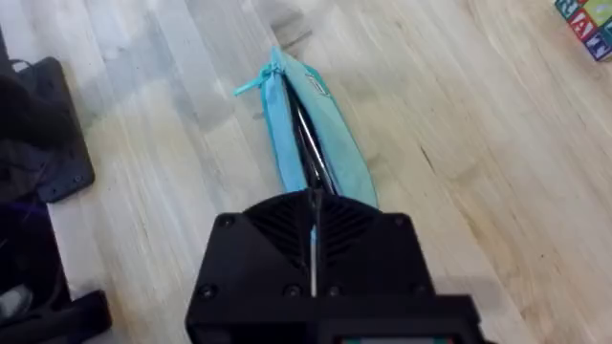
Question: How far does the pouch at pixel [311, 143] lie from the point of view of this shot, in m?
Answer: 0.335

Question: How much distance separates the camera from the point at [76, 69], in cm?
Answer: 48.9

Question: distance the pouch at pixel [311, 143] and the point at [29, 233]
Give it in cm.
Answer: 37.8

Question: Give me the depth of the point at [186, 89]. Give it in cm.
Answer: 46.1

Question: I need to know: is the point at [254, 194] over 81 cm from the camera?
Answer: No.

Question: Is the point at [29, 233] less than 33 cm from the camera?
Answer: No.

